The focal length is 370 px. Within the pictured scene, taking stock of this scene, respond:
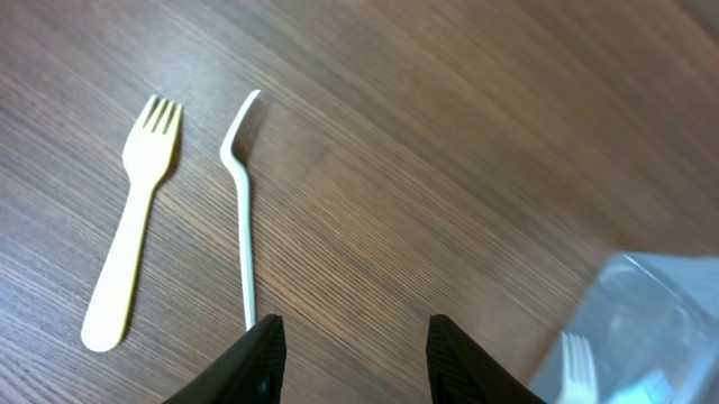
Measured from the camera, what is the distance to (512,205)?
0.275 m

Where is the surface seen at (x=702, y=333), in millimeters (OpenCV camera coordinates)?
(286, 109, 301)

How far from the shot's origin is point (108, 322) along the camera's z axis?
220 millimetres

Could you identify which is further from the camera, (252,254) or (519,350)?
(519,350)

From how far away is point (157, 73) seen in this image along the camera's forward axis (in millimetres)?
232

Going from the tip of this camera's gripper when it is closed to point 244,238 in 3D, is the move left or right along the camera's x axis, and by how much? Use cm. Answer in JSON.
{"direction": "left", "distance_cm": 7.5}

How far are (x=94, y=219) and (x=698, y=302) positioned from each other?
0.453 m

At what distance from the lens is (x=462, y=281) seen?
0.875 ft

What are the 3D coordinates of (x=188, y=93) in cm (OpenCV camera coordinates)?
(-11.1, -7.1, 23.5)

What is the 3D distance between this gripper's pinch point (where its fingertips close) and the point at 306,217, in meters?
0.158

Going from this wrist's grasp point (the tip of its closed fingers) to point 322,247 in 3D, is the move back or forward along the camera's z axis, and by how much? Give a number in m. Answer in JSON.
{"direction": "forward", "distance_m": 0.154}

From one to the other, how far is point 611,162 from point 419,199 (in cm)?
16.6

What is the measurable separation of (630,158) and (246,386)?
0.340 metres

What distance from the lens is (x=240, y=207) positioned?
0.783 ft

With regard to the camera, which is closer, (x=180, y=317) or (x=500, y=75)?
(x=180, y=317)

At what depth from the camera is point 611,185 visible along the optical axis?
29.1 centimetres

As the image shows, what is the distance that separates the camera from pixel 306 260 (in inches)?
9.71

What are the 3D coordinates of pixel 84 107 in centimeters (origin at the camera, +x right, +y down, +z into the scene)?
(-17.1, -6.0, 22.4)

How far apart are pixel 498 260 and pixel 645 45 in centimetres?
22.0

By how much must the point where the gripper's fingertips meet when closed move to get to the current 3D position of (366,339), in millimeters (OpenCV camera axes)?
(6, 61, 158)

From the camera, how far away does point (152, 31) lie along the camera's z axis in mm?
231

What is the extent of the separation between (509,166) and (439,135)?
0.060 m

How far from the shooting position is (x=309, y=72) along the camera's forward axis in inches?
9.80

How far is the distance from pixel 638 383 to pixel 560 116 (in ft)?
0.739
